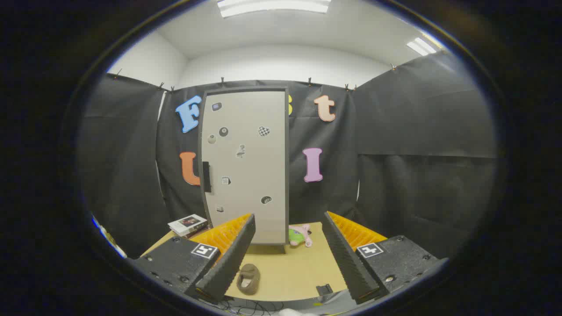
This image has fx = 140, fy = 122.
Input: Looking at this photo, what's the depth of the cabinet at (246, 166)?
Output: about 19 in
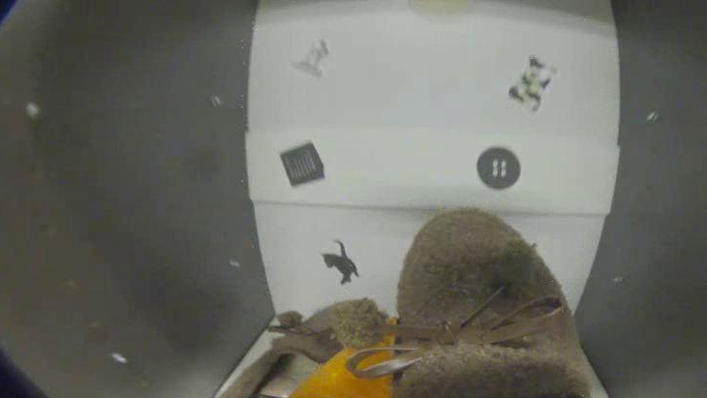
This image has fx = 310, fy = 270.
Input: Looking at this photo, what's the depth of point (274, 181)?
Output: about 11 in
